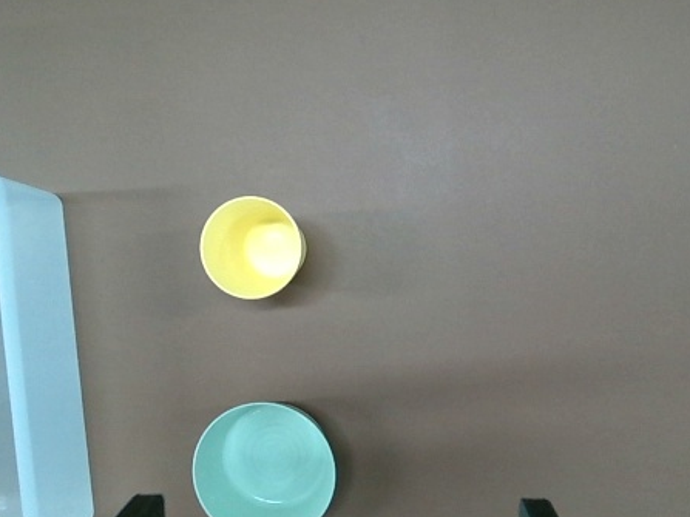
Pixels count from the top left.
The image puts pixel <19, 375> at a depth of 18 inches.
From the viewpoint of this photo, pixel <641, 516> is 20 inches away.
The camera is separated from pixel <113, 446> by 22 inches.
